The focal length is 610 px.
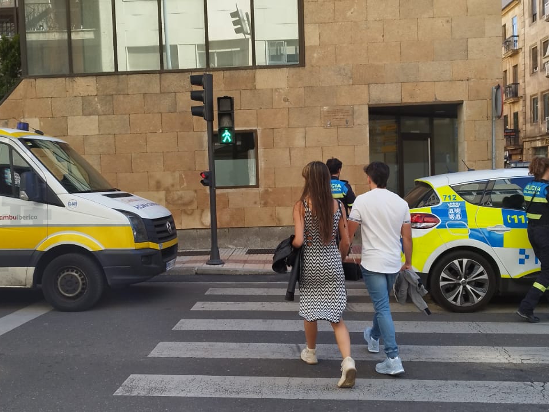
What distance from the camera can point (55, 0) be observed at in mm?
13783

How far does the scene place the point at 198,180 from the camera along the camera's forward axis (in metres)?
13.6

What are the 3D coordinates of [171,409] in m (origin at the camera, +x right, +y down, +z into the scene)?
(-0.71, 1.40, 4.18)

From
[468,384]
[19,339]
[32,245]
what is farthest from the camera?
[32,245]

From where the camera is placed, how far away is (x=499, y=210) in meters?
6.94

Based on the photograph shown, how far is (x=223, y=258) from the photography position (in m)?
11.7

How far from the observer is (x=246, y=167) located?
13743mm

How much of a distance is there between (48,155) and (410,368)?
5.20 meters

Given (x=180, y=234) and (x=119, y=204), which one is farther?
(x=180, y=234)

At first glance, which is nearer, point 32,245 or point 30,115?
point 32,245

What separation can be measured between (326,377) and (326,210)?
1329 millimetres

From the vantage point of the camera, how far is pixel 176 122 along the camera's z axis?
13.5 meters

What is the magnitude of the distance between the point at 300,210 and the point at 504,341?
8.29ft

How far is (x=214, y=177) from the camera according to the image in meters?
11.1

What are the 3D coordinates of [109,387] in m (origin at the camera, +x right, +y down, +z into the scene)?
(-1.26, 1.38, 4.64)

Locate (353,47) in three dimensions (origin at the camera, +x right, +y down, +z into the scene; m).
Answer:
(1.72, -3.44, 13.33)

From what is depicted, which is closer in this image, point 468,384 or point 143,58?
point 468,384

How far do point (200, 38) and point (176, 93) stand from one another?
138 cm

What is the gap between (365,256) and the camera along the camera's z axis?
490 centimetres

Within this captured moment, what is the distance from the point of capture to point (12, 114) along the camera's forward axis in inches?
543

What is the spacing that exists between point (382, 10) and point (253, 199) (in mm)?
4976

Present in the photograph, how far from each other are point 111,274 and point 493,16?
10021mm

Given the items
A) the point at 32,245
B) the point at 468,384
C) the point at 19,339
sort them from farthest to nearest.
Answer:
the point at 32,245
the point at 19,339
the point at 468,384
